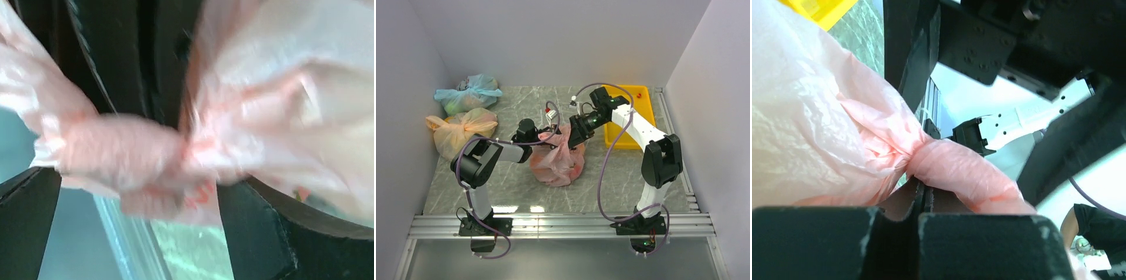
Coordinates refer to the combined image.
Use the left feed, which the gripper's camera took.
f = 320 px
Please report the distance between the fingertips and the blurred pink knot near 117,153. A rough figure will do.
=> 4 cm.
